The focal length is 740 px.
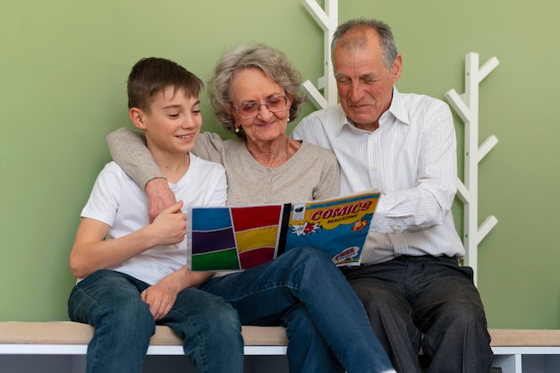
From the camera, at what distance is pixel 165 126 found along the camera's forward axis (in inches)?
67.4

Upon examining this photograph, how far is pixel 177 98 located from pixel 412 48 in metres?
0.92

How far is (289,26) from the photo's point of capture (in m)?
2.21

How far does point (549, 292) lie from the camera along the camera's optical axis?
239 cm

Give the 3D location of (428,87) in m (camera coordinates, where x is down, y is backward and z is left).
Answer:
(-0.31, -2.33, -0.47)

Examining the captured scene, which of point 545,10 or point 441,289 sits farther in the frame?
point 545,10

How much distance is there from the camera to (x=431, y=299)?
5.63ft

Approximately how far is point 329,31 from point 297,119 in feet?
0.90

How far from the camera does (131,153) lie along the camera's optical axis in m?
1.72

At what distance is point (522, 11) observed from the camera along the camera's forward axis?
2.39m

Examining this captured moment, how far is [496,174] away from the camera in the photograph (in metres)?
2.37

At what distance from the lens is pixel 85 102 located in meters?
1.92

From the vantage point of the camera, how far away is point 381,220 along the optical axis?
1690 mm

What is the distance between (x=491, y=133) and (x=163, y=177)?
3.87 feet

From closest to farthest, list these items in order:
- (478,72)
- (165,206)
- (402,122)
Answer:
1. (165,206)
2. (402,122)
3. (478,72)

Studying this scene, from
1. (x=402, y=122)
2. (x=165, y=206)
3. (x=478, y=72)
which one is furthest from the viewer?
(x=478, y=72)

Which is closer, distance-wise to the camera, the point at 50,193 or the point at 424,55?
the point at 50,193

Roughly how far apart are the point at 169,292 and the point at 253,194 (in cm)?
39

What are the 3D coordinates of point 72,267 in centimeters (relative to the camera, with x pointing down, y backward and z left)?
(17, -159, 44)

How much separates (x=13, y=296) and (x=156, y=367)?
0.42 metres

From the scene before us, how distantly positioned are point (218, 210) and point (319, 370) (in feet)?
1.26

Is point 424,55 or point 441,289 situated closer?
point 441,289

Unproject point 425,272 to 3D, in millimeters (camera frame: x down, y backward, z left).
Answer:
(214, -1846, -362)
